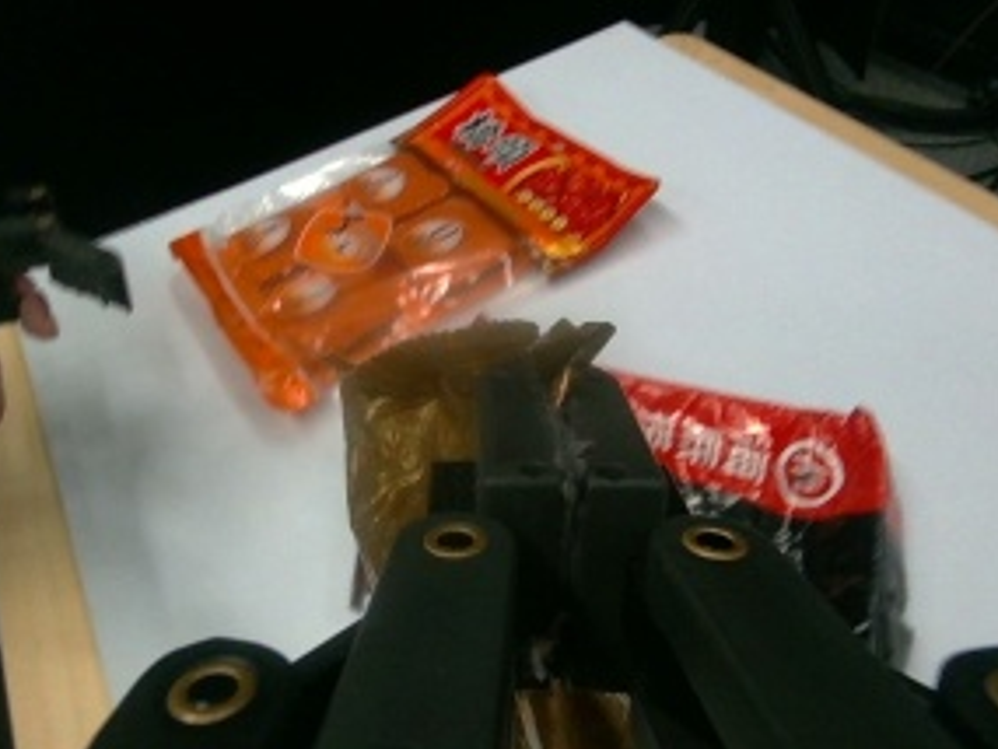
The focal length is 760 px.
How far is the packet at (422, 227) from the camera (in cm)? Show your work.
Actual span ~ 24.8 cm
Edges: (226, 331), (579, 144)
Span in the image = sqrt((579 - 226)**2 + (331 - 144)**2) = 399 px
Distance from the camera = focal length * actual span / span in the image = 760 * 24.8 / 399 = 47.2 cm
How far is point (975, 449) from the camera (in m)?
0.330
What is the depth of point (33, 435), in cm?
41.9
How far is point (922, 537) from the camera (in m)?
0.308
